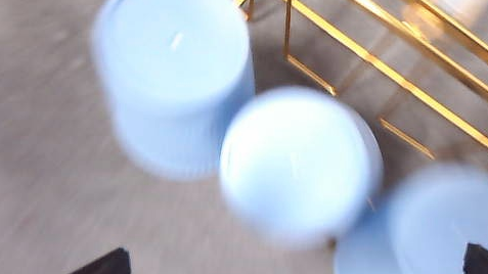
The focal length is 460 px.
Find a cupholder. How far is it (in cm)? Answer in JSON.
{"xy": [392, 20], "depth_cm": 15.7}
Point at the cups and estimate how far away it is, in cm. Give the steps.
Pixel: (297, 162)
Opposite edges: (231, 123), (364, 208)
Size in pixels = sqrt((364 - 231)**2 + (208 - 123)**2) = 158 px
Actual size ~ 6.0 cm
Distance = focal length * actual size / size in pixels = 460 * 6.0 / 158 = 17.5 cm
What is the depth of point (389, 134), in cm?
33.2
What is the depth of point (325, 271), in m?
0.312
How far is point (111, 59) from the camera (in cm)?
17.6
